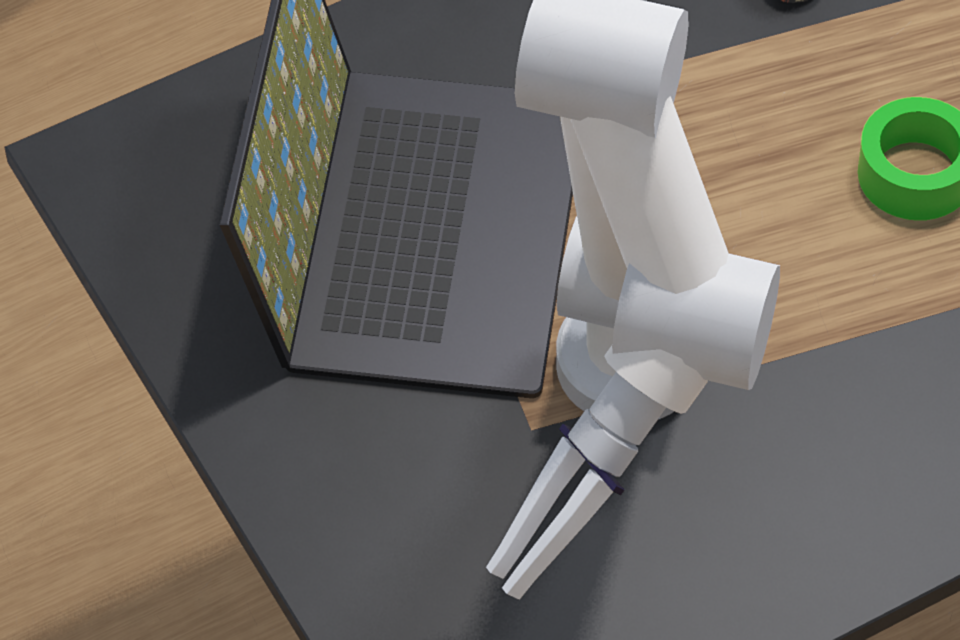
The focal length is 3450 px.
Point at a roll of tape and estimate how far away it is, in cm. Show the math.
Position in the image: (900, 184)
Endpoints: (909, 97), (909, 219)
Size in pixels = 219 - 97 = 122 px
True size ≈ 11.9 cm
Distance from the camera = focal length * true size / size in pixels = 3450 * 11.9 / 122 = 336.5 cm
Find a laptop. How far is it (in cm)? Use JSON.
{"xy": [395, 218], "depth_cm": 323.6}
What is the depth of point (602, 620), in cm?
299.8
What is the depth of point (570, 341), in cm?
312.5
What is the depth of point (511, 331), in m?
3.160
